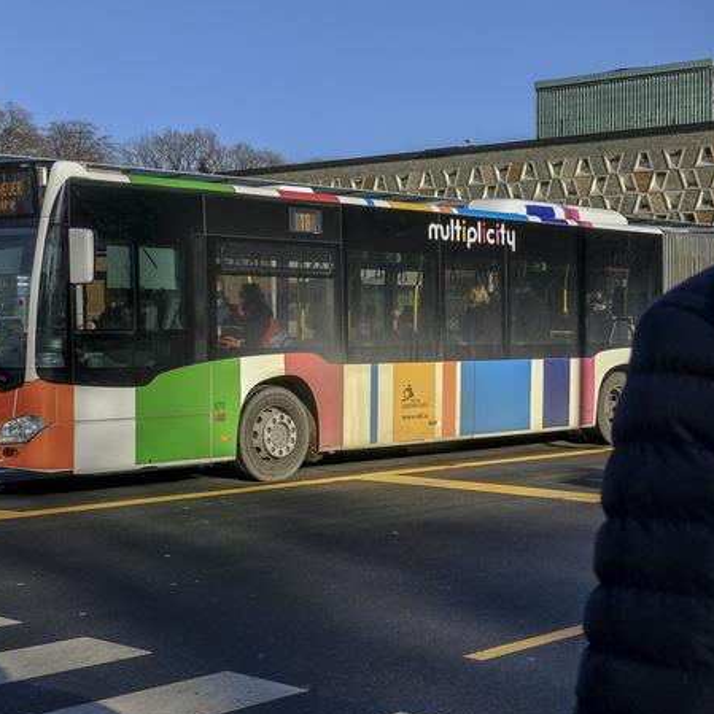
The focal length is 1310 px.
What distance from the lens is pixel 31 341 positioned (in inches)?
446

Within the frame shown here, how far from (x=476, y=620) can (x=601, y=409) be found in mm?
10244

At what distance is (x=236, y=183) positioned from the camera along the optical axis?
42.9 ft

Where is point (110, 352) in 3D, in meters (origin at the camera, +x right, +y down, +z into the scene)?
(-2.19, -0.04, 11.73)

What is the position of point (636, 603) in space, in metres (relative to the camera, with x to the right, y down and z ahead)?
(0.33, 0.29, 1.52)

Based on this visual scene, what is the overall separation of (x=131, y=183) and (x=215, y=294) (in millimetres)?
1359

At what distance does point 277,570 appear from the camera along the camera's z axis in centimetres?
863

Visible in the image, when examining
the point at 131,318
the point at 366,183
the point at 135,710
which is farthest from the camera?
the point at 366,183

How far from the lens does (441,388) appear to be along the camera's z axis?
14.8 metres

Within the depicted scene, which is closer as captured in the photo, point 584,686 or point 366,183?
point 584,686

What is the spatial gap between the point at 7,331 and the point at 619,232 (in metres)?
9.03

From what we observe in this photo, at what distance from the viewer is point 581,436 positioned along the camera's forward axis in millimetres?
17894

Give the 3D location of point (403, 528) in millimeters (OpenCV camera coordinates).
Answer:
(360, 1339, 10215)

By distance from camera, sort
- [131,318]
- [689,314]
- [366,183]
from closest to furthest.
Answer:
[689,314] < [131,318] < [366,183]

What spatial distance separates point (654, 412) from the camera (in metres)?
1.53

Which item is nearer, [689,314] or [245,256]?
[689,314]

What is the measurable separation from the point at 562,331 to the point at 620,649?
15236mm

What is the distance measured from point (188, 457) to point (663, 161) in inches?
1263

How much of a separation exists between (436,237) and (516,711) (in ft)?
32.4

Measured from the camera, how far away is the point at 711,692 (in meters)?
1.48

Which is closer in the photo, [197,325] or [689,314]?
[689,314]

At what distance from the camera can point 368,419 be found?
14115 millimetres

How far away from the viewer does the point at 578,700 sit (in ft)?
5.22
